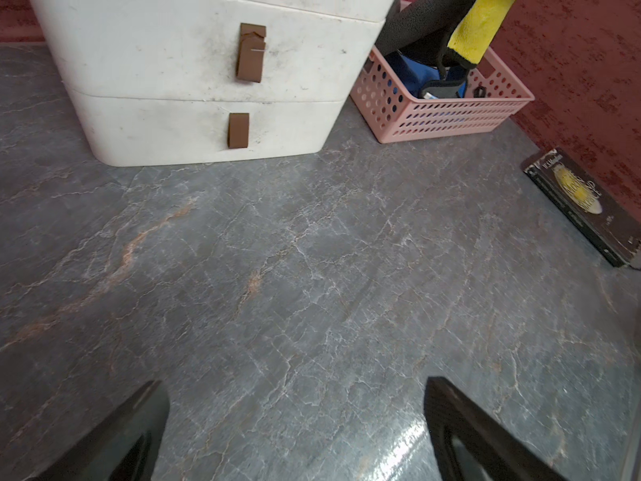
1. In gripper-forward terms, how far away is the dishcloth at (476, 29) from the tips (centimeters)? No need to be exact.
It's 35 cm.
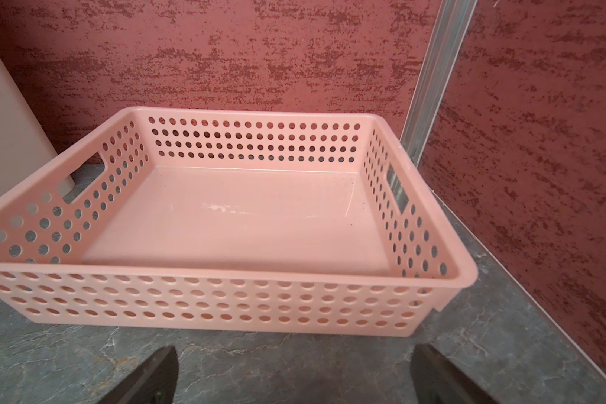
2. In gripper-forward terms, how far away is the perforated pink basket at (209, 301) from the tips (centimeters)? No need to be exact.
It's 7 cm.
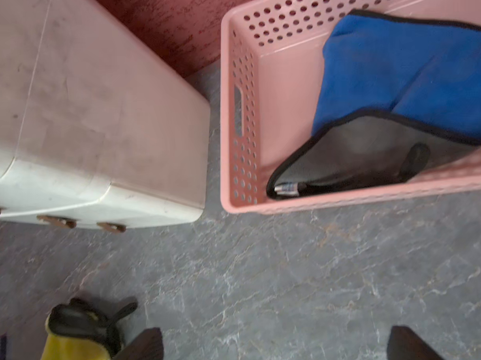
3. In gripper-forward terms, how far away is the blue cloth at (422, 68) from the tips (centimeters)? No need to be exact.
It's 28 cm.
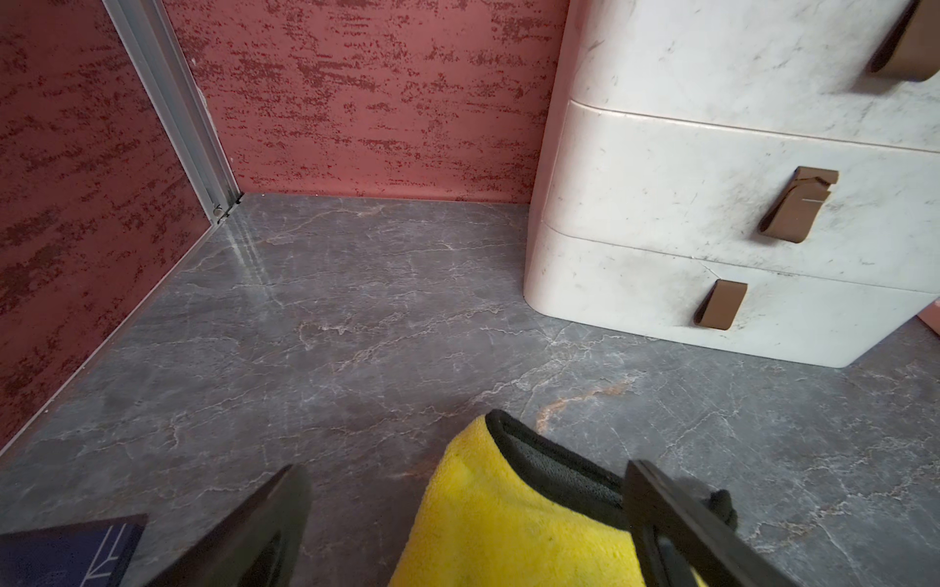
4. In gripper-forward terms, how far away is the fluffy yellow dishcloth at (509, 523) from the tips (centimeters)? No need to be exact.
It's 3 cm.
